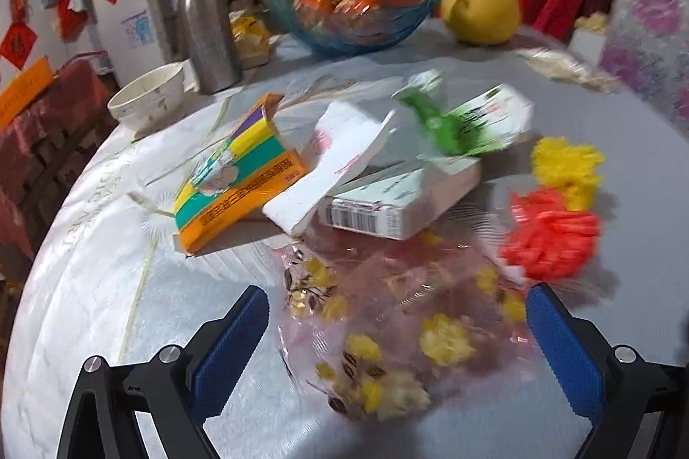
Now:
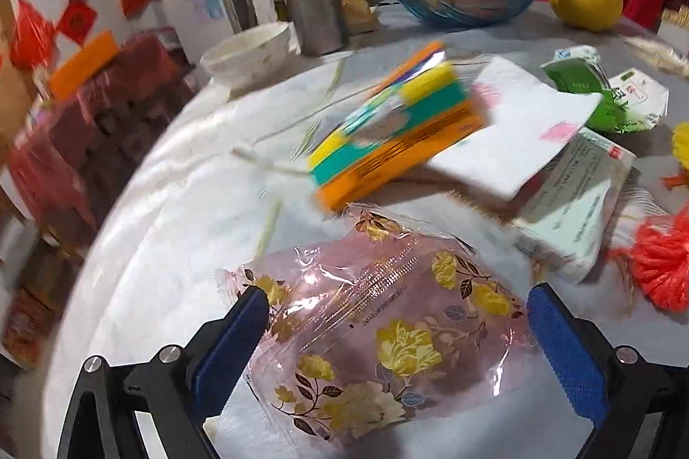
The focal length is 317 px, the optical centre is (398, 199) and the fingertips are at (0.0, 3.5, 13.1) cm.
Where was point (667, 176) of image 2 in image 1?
[524, 194]
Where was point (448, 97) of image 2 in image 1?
[270, 151]
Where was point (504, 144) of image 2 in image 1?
[305, 190]
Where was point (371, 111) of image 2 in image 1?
[210, 165]
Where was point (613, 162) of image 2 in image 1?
[444, 188]
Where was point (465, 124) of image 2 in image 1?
[291, 173]
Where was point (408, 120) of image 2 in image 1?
[237, 173]
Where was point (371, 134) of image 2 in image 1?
[211, 186]
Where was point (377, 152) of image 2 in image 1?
[218, 201]
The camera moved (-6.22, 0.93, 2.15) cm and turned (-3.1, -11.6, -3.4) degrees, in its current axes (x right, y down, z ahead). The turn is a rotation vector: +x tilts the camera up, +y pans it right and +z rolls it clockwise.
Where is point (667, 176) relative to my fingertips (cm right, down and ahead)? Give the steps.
In image 1: (524, 194)
Lens distortion: too large to triangulate
Estimated depth ≈ 16.7 cm
Right of the camera ≈ 19.4 cm
Down from the camera ≈ -1.6 cm
From the fingertips = (right, down, depth) - fingertips = (19.4, -1.6, 16.7) - (0.0, 3.5, 13.1) = (19.4, -5.1, 3.6) cm
If I closed now, would that point be between the fingertips? no
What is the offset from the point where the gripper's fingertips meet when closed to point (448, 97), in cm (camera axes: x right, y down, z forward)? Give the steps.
In image 1: (270, 151)
Lens distortion: too large to triangulate
Estimated depth ≈ 15.3 cm
Right of the camera ≈ 2.6 cm
Down from the camera ≈ -5.1 cm
From the fingertips = (right, down, depth) - fingertips = (2.6, -5.1, 15.3) - (0.0, 3.5, 13.1) = (2.6, -8.6, 2.2) cm
If I closed now, would that point be between the fingertips? no
